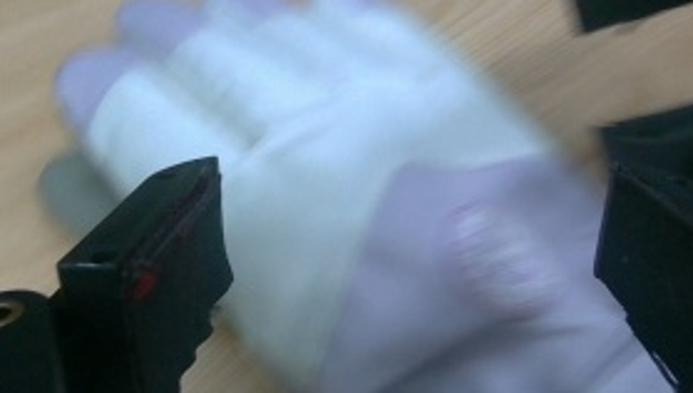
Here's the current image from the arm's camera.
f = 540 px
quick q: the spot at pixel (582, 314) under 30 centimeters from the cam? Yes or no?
Yes

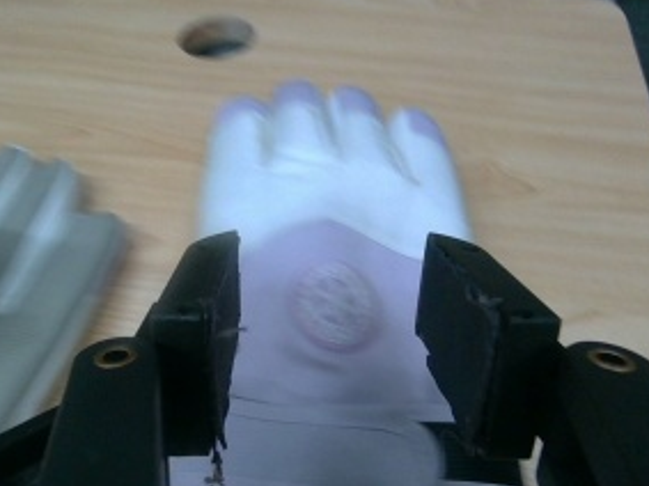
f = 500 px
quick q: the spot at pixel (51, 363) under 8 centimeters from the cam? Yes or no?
No

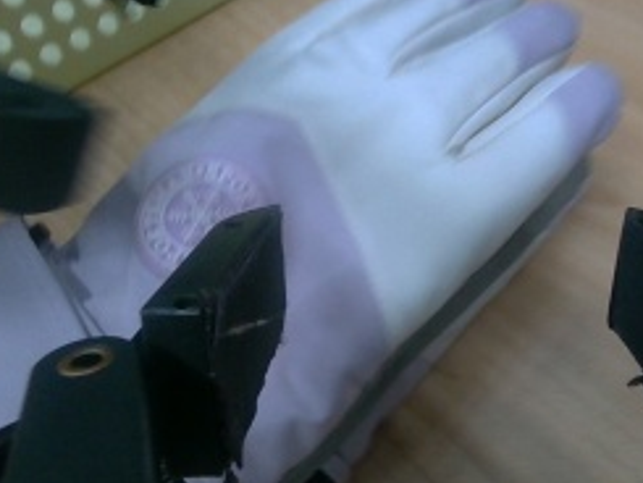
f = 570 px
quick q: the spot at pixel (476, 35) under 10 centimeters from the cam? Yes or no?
No

